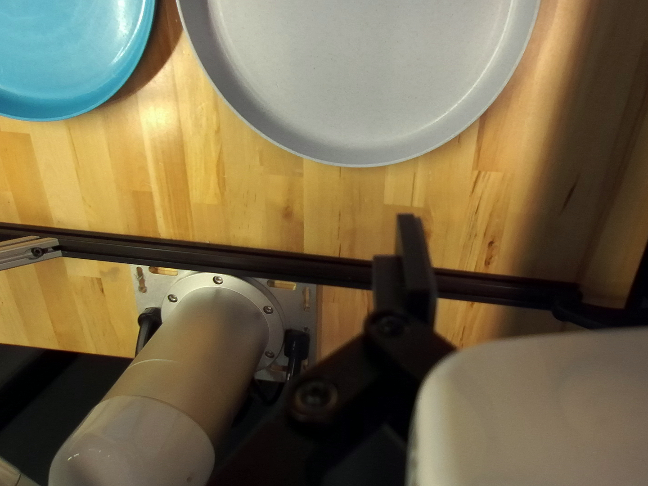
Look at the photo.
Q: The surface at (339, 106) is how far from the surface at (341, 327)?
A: around 219 mm
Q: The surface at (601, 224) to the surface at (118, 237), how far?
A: around 442 mm
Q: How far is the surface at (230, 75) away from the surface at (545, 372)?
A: around 355 mm
